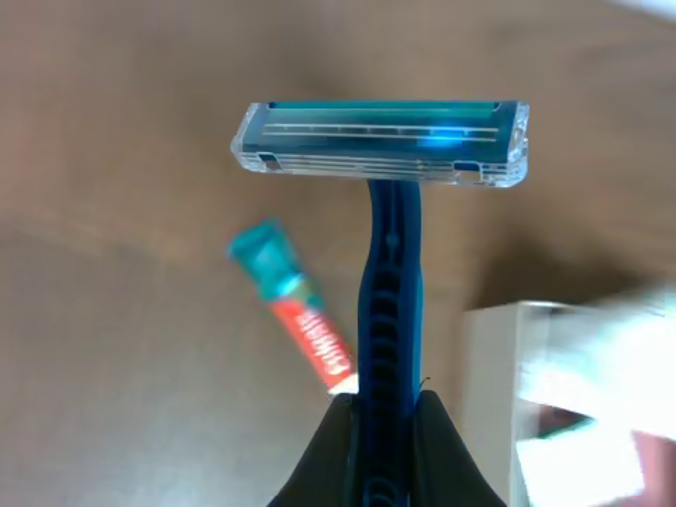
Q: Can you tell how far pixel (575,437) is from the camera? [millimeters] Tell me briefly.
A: The distance from the camera to pixel (575,437) is 315 millimeters.
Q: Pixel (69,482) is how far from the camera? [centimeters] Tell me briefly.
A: In camera coordinates, pixel (69,482) has a depth of 28.7 centimeters.
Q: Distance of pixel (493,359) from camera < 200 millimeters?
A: no
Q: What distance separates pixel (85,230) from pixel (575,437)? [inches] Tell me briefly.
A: From pixel (85,230) to pixel (575,437) it is 14.5 inches.
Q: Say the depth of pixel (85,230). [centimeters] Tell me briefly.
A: From the lens, pixel (85,230) is about 31.6 centimeters away.
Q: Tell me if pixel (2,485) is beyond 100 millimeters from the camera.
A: yes
